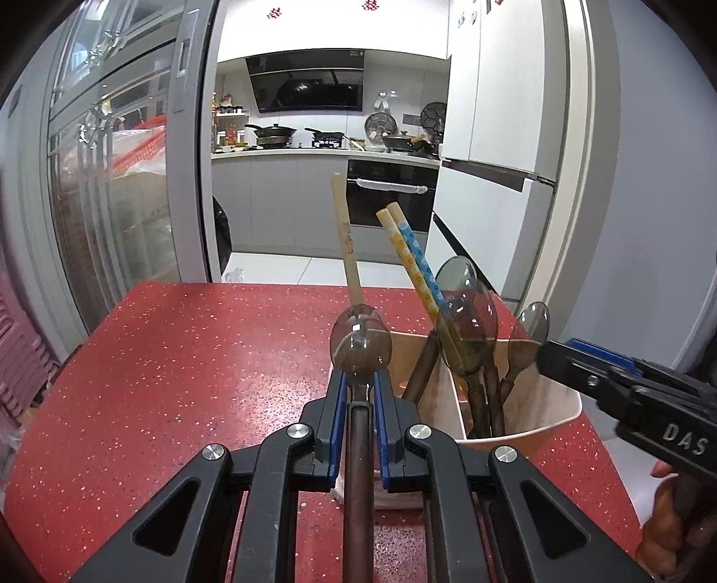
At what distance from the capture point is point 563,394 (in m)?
0.142

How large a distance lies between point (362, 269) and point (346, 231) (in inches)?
67.96

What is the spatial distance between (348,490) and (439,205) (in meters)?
1.266

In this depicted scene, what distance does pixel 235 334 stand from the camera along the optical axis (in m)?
0.358

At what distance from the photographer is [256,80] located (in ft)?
4.955

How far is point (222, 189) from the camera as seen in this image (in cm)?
170.7

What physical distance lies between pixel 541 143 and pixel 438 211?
83.3 centimetres

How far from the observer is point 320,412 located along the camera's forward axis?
92 millimetres

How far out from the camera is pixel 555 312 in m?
0.399

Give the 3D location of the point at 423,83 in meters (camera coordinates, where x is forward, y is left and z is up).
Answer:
(1.642, -0.490, 1.781)

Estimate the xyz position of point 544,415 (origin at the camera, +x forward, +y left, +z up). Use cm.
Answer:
(15.7, -13.2, -7.9)

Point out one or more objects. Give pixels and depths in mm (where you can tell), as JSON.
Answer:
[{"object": "plain wooden chopstick", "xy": [347, 247]}, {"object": "red speckled table", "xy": [179, 359], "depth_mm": 301}, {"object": "holder", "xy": [556, 404], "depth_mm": 148}, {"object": "spoon", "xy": [361, 345], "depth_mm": 129}]

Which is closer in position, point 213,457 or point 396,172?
point 213,457

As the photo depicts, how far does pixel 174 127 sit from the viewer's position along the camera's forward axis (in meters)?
0.318

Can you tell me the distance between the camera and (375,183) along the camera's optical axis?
165.3 cm

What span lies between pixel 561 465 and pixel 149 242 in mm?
892

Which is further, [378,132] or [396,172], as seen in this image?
[378,132]

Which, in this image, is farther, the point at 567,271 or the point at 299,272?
the point at 299,272
